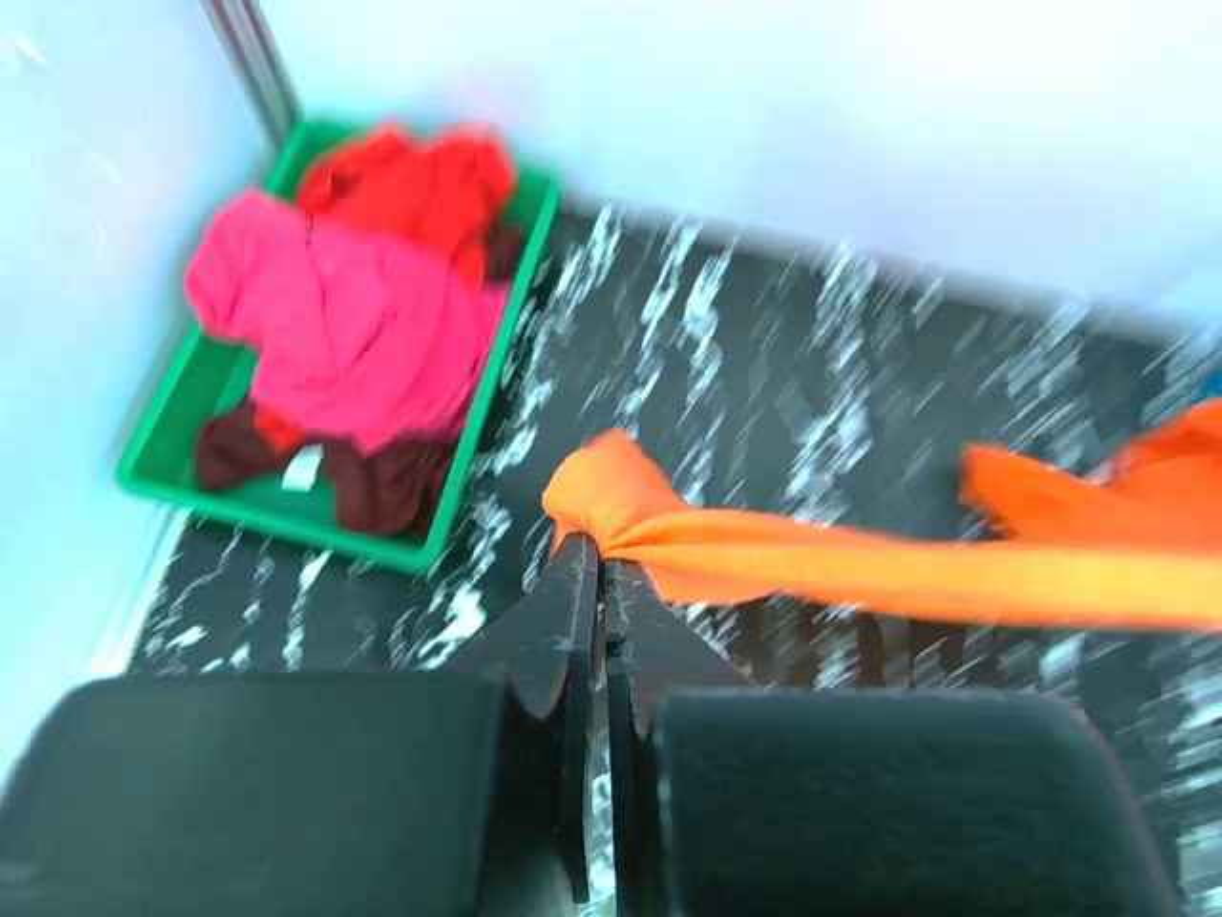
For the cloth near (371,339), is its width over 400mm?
no
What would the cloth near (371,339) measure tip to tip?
roughly 234mm
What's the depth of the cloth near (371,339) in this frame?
roughly 551mm
